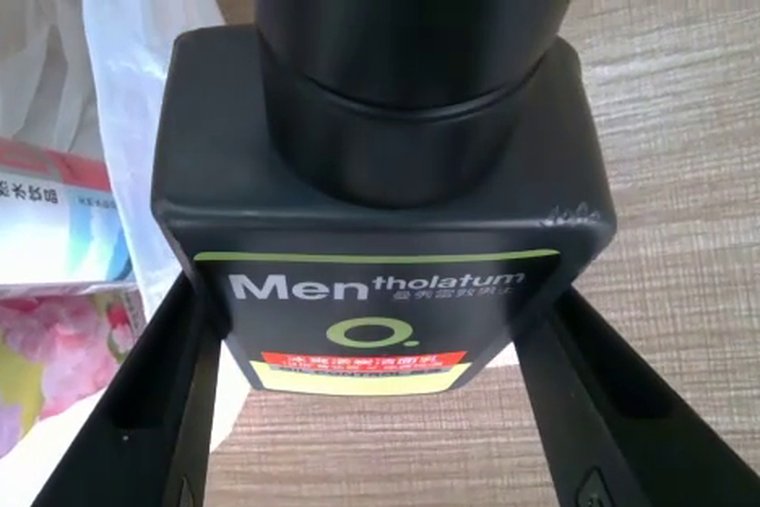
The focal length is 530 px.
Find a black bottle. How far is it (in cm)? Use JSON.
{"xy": [385, 210], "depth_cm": 7.1}
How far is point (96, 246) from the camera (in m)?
0.192
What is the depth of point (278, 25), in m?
0.054
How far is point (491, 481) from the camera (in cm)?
22.9
